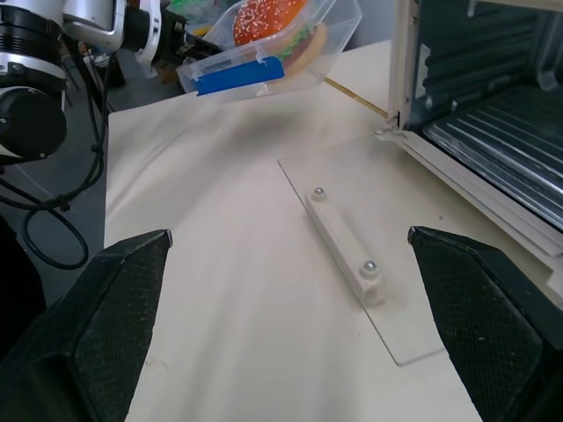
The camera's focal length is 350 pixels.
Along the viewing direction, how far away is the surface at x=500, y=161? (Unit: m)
0.311
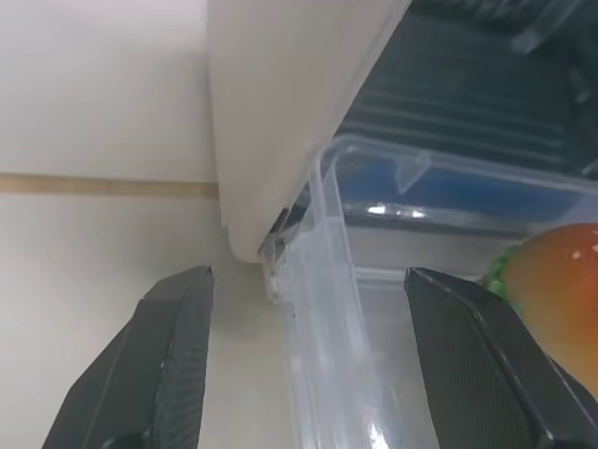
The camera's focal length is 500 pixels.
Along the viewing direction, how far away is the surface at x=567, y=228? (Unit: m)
0.187
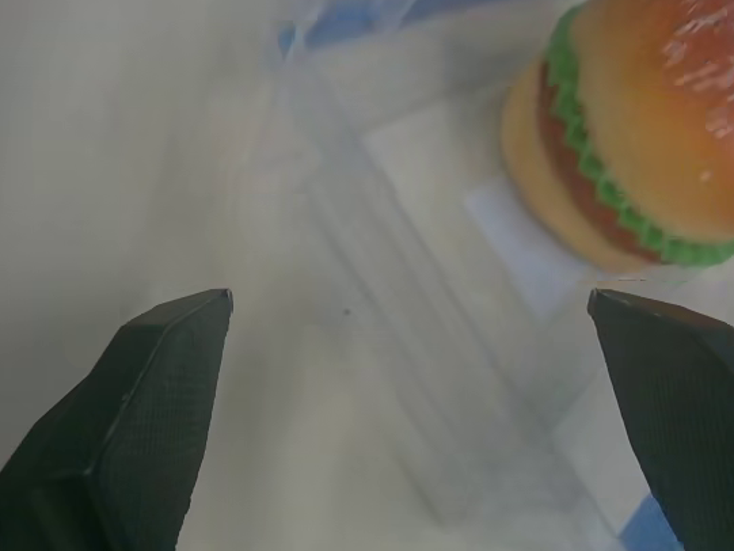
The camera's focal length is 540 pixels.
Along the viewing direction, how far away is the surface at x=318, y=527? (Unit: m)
0.124
